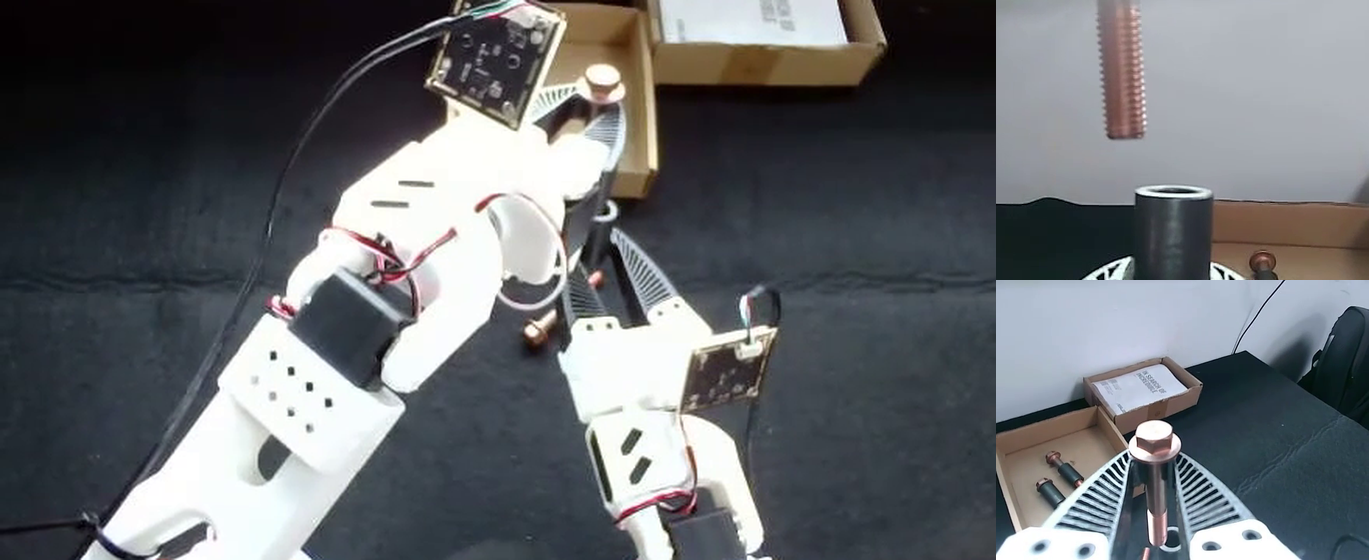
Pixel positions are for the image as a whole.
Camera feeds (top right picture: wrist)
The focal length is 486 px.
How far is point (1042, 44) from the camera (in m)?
0.49
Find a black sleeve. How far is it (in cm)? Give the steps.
Position in the image: (1172, 235)
Edge pixels: (1134, 266), (1209, 266)
Apparent size = 1209 - 1134 = 75 px
True size ≈ 1.9 cm
Depth = focal length * true size / apparent size = 486 * 1.9 / 75 = 12.3 cm
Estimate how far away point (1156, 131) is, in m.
0.50
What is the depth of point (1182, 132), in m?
0.50
